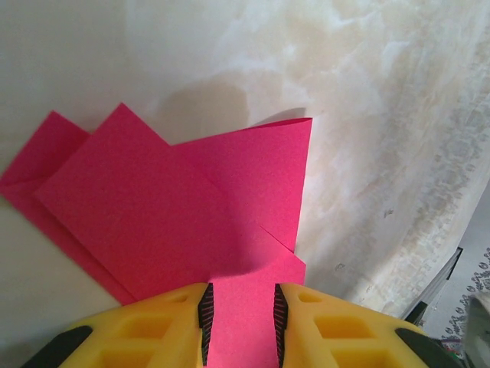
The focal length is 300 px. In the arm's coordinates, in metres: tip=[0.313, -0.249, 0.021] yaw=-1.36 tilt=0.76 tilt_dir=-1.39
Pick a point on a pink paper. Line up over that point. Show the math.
Pink paper: pixel (143, 211)
Going straight down, the gripper lands at: (228, 285)
Gap right in the picture ≈ -0.023 m
Gap up in the picture ≈ 0.038 m
Picture right, in the arm's axes = (cos(yaw), sin(yaw)) = (cos(-1.36), sin(-1.36)) = (0.209, -0.978)
Picture up, in the arm's axes = (-sin(yaw), cos(yaw)) = (0.978, 0.209)
Move = gap right × picture right + gap up × picture up = -0.023 × (0.209, -0.978) + 0.038 × (0.978, 0.209) = (0.032, 0.030) m
Target = tip + move = (0.313, -0.249) + (0.032, 0.030) = (0.345, -0.219) m
Distance to move = √(0.032² + 0.030²) = 0.044 m
Lined up already (within 0.02 m)? 0.044 ≥ 0.02, so no
